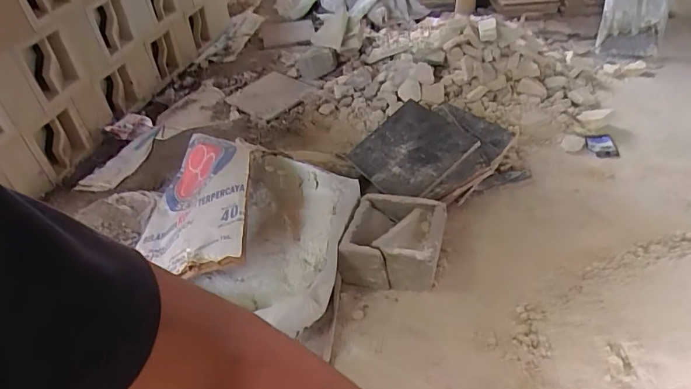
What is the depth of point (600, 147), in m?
1.293
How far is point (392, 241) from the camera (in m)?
0.944
